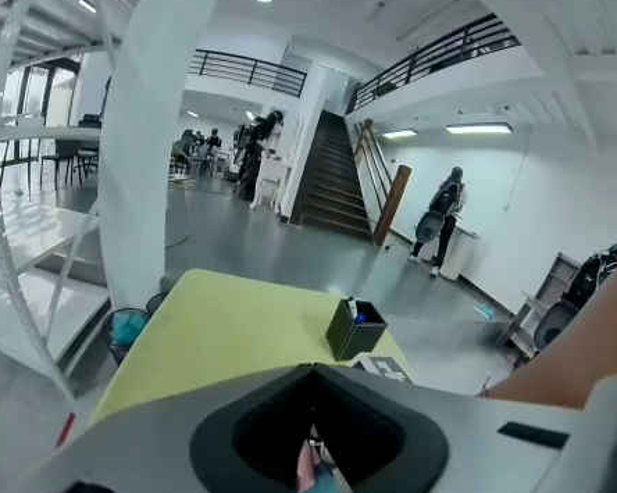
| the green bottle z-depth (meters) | not found |
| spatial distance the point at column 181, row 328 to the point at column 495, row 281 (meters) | 3.38 |
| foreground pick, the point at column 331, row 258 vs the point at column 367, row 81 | point at column 331, row 258 |
